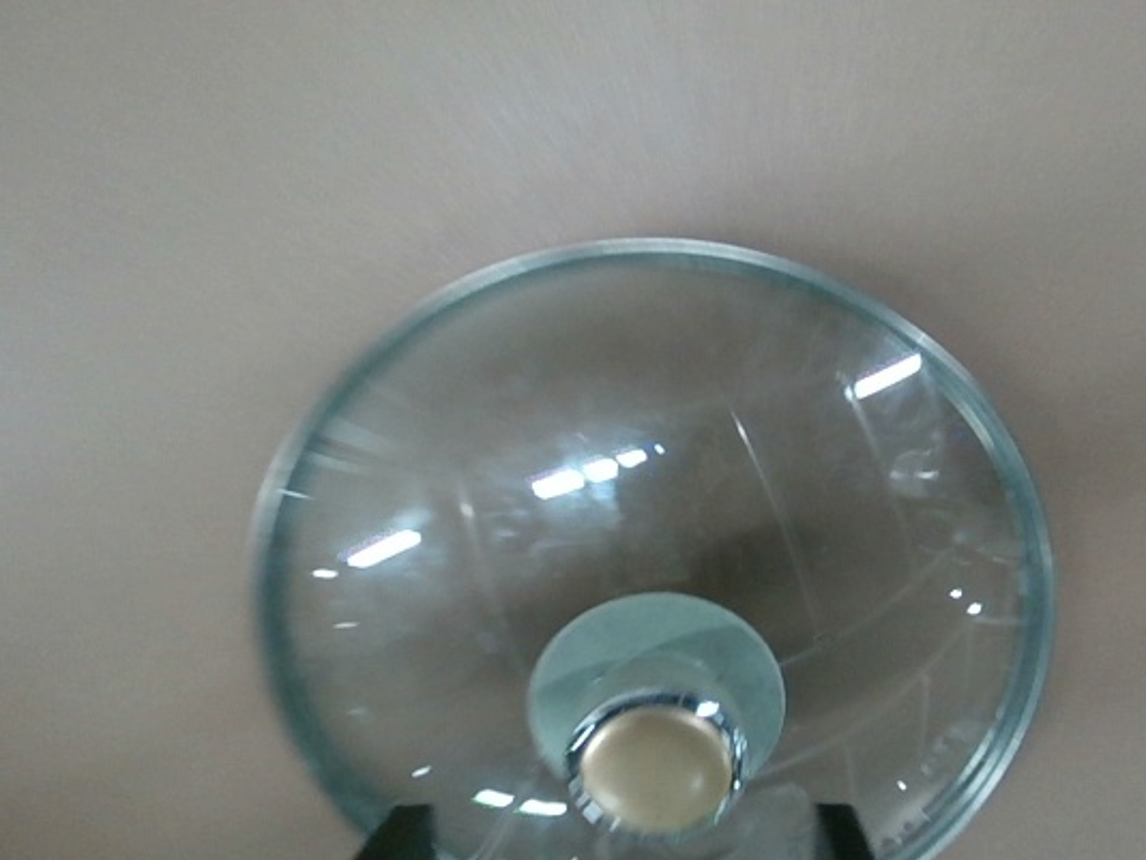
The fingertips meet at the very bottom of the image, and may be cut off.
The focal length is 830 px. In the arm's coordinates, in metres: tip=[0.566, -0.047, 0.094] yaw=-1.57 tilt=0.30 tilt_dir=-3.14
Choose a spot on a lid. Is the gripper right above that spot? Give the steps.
Lid: at (651, 539)
Where the gripper would land: (635, 690)
Gap right in the picture ≈ 0.004 m
Gap up in the picture ≈ 0.019 m
Picture right, in the arm's axes = (cos(yaw), sin(yaw)) = (cos(-1.57), sin(-1.57)) = (0.001, -1.000)
Picture up, in the arm's axes = (-sin(yaw), cos(yaw)) = (1.000, 0.001)
Move = gap right × picture right + gap up × picture up = 0.004 × (0.001, -1.000) + 0.019 × (1.000, 0.001) = (0.019, -0.004) m
Target = tip + move = (0.566, -0.047) + (0.019, -0.004) = (0.585, -0.051) m
Length of the move = √(0.019² + (-0.004)²) = 0.019 m
Lined up (within 0.02 m)? 0.019 < 0.02, so yes
